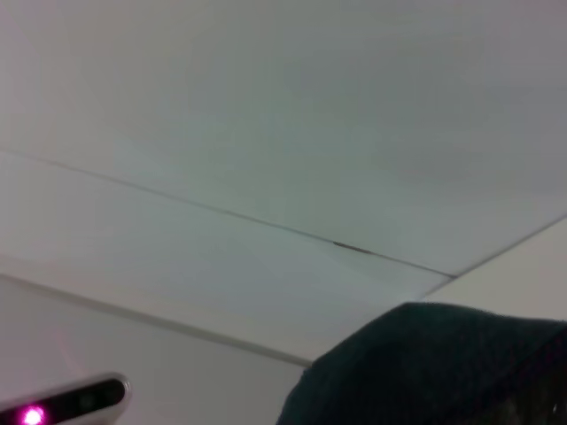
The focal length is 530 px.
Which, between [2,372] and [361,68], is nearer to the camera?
[361,68]

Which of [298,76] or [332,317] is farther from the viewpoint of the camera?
[332,317]

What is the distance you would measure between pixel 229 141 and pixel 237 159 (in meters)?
0.027

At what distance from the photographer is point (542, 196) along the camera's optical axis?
401 mm

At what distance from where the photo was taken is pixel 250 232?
1.919ft

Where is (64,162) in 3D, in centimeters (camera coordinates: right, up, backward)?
(-22.9, 5.3, -54.9)

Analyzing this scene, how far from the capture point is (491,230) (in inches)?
18.17

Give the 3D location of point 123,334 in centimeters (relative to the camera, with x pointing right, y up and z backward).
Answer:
(-30.2, -21.9, -98.3)

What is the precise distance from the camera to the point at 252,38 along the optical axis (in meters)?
0.325

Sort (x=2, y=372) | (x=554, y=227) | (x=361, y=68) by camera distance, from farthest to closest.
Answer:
1. (x=2, y=372)
2. (x=554, y=227)
3. (x=361, y=68)

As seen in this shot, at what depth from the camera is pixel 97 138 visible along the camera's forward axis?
487 millimetres

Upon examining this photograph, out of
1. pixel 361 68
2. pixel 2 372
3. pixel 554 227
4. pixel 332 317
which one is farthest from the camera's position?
pixel 2 372

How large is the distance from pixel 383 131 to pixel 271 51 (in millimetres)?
98

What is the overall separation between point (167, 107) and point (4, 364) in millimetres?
733

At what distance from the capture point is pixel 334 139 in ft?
1.306

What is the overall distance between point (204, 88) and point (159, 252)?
33.9cm

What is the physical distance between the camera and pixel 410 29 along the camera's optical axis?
0.291 meters

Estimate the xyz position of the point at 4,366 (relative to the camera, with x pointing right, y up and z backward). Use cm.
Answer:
(-48.8, -26.1, -92.8)

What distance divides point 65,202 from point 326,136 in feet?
1.196

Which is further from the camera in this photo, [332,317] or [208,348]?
[208,348]

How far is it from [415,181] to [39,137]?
0.350 metres

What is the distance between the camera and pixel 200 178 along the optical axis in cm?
50.9

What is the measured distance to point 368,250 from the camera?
0.560m
